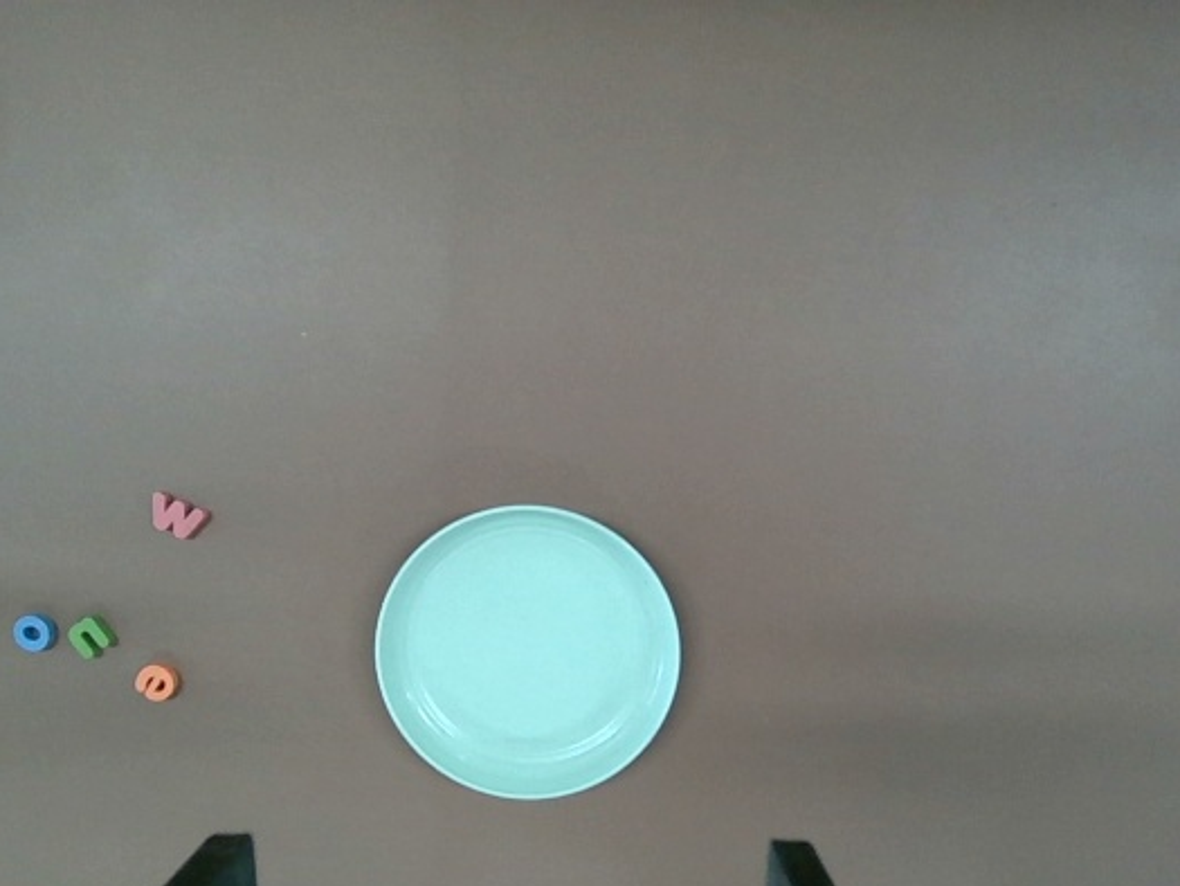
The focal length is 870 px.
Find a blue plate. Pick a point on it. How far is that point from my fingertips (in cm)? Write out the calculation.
Where the fingertips would meet: pixel (519, 860), depth ≈ 16.4 cm
Blue plate: pixel (529, 642), depth ≈ 58.4 cm
Forward = object depth - fingertip depth = 58.4 - 16.4 = 42.0 cm
Right of the fingertips ≈ -2.1 cm
Down from the fingertips ≈ 0.6 cm
Distance = √(forward² + right² + down²) = √(42.0² + (-2.1)² + 0.6²) = 42.1 cm
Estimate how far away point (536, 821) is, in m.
0.609
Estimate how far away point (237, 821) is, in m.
0.618
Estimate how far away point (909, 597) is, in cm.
57.4
